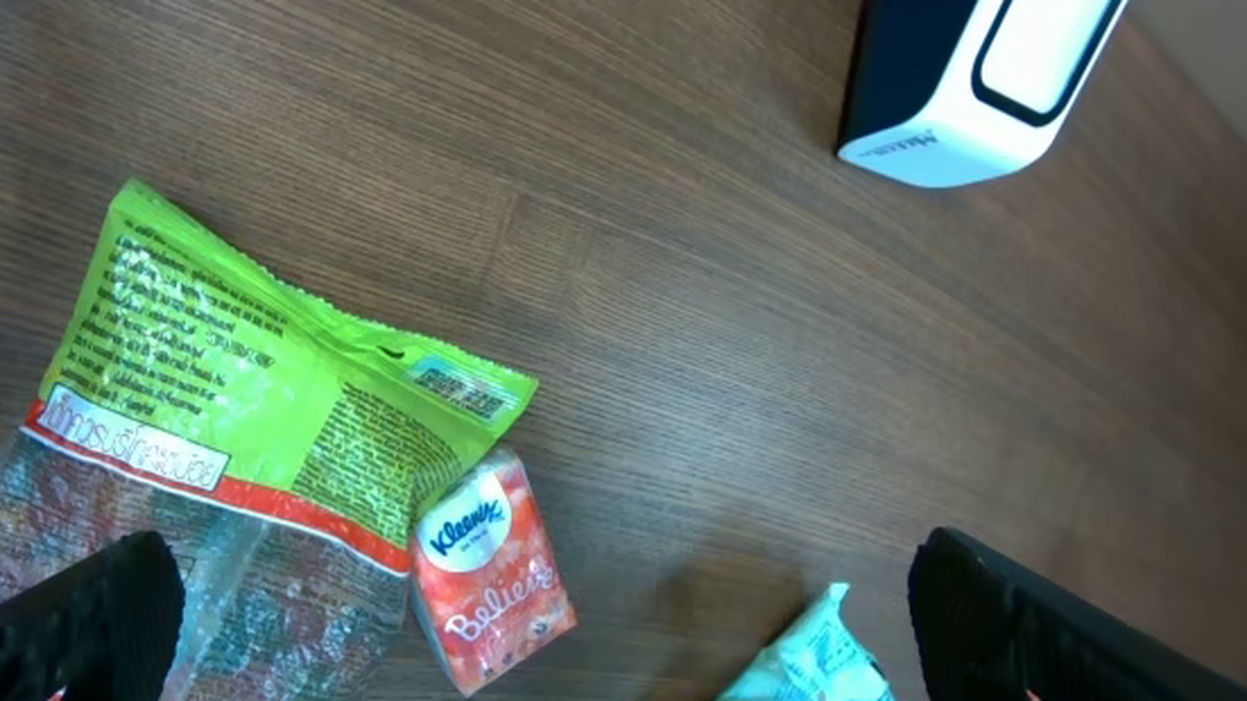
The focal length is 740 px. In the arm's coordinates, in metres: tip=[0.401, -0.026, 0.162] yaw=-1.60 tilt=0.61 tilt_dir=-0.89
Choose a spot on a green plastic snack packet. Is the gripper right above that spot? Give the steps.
Green plastic snack packet: pixel (254, 423)
Where the gripper would land: (329, 392)
Gap right in the picture ~ -0.021 m
Gap up in the picture ~ -0.009 m
Picture right, in the arm's axes = (cos(yaw), sin(yaw)) = (cos(-1.60), sin(-1.60)) = (-0.029, -1.000)
Picture up, in the arm's axes = (-sin(yaw), cos(yaw)) = (1.000, -0.029)
Move = gap right * picture right + gap up * picture up = -0.021 * (-0.029, -1.000) + (-0.009) * (1.000, -0.029) = (-0.008, 0.021) m
New position = tip + move = (0.401, -0.026) + (-0.008, 0.021) = (0.393, -0.005) m
Distance to move = sqrt((-0.008)**2 + 0.021**2) = 0.022 m
Lined up (within 0.02 m)? 0.022 >= 0.02, so no
